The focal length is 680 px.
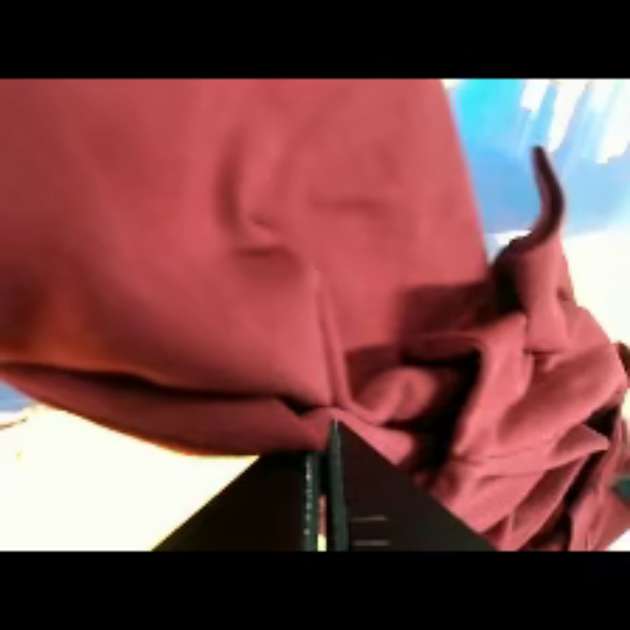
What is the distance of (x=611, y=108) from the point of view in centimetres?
35.6

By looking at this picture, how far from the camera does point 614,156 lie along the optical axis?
15.06 inches

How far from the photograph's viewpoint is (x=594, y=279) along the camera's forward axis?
1.416ft

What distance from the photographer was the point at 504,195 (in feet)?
0.993

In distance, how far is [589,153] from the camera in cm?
35.6

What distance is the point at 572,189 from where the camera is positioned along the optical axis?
13.98 inches
